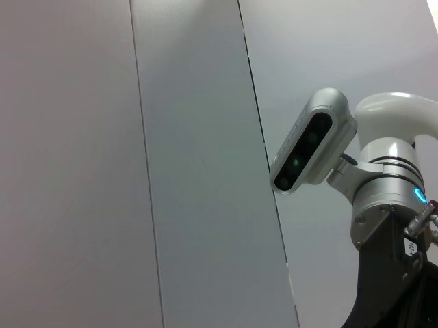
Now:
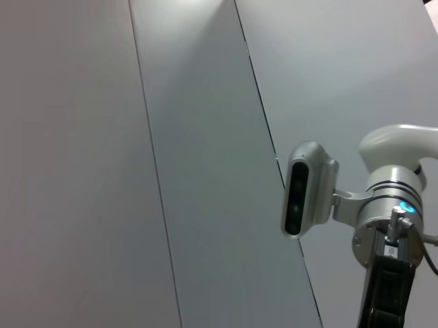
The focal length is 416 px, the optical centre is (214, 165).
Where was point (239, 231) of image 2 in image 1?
[223, 217]
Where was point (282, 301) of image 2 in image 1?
[260, 289]
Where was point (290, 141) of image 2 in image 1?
[280, 129]
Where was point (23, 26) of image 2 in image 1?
out of view
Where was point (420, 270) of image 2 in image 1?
hidden
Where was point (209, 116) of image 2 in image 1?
[202, 96]
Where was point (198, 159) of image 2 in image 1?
[187, 140]
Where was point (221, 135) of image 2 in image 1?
[212, 117]
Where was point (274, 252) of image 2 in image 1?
[256, 240]
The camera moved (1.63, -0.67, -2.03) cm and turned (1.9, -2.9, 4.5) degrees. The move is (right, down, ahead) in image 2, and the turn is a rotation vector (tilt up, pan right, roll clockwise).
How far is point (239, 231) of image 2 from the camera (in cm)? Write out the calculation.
Same point in image 1: (223, 217)
Lens distortion: small
Corrected for the turn = (223, 217) rotated by (-1.9, 2.9, -4.5) degrees = (249, 230)
Parallax in x = 249 − 239 = 10 px
Pixels from centre = 249 − 214 = 35 px
Depth = (focal length × move right − pixels from centre × move ahead) / parallax = (416 × 1.63 − 35 × (-2.03)) / 10 = (678.08 − (-71.05)) / 10 = 749.13 / 10 = 74.9 cm
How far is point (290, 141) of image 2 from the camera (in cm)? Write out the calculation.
Same point in image 1: (280, 129)
Lens distortion: small
Corrected for the turn = (280, 129) rotated by (-1.9, 2.9, -4.5) degrees = (299, 137)
Parallax in x = 299 − 290 = 9 px, too small to triangulate
Depth ≈ 90.4 cm
